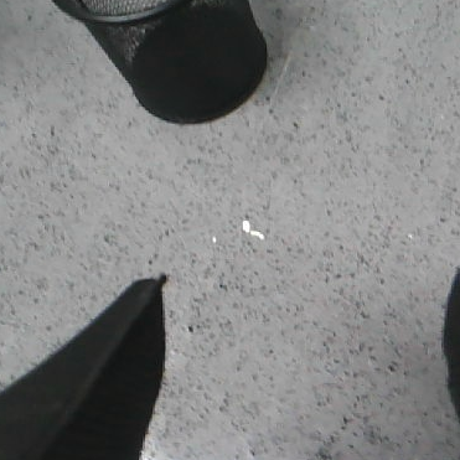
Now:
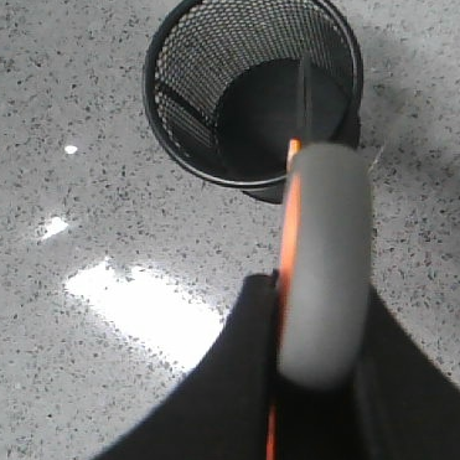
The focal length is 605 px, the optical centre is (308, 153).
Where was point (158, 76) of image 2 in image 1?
out of view
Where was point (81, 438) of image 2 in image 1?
hidden
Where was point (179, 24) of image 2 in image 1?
out of view
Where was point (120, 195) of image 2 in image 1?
[51, 150]
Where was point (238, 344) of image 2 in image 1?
on the gripper
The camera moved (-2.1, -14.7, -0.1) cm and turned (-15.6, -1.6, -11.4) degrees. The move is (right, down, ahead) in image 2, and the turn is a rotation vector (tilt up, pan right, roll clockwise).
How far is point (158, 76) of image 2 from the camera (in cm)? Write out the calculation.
Same point in image 1: out of view, so can't triangulate
Depth by eye ≈ 25.3 cm
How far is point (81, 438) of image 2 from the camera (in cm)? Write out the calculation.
Same point in image 1: hidden, so can't triangulate
Depth by eye ≈ 31.5 cm
